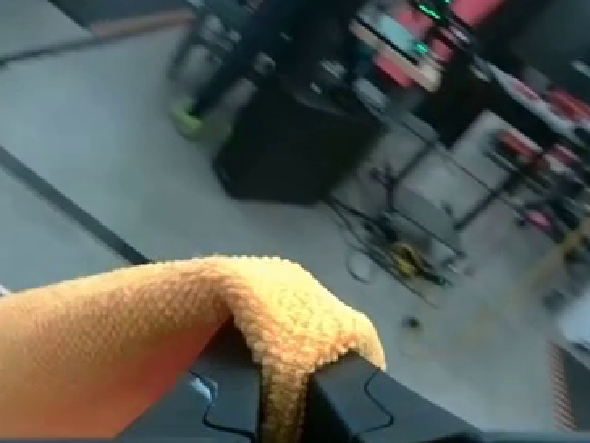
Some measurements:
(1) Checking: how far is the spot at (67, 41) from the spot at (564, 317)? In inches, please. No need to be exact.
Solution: 138 in.
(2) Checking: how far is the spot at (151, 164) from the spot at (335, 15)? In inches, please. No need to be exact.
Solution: 43 in.
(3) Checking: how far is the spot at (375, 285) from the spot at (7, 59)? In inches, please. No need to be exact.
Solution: 79 in.
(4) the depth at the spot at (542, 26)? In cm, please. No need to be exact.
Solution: 293 cm.
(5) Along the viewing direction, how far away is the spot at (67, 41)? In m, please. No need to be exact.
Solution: 2.57 m.
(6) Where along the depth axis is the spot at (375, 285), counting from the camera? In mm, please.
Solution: 2698 mm.
